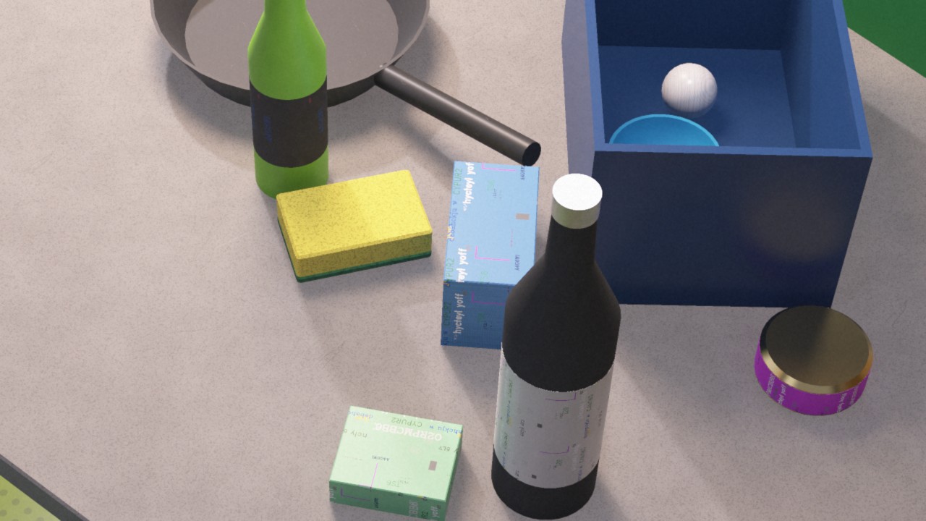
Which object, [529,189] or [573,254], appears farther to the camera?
[529,189]

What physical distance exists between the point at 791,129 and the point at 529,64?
232mm

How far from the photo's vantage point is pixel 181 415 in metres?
1.442

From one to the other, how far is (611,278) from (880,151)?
0.975ft

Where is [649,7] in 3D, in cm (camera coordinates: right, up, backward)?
(16.0, 21.7, -168.5)

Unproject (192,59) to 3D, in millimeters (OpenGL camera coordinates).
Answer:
(-233, 173, -1686)

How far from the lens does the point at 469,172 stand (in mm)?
1508

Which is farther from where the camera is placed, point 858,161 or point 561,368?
point 858,161

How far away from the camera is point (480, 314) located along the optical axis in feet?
4.800

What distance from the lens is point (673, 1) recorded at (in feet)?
5.510

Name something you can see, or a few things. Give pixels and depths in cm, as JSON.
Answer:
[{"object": "box", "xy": [396, 464], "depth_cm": 138.7}, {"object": "can", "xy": [813, 359], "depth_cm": 145.4}]

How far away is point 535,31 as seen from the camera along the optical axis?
5.681 ft

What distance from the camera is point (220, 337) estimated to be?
4.894ft

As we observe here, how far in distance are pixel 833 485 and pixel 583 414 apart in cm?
22.9

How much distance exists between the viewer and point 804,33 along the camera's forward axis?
1.618 meters

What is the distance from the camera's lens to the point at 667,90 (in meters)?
1.639

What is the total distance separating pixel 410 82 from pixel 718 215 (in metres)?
0.303

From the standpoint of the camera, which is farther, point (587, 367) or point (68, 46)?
point (68, 46)
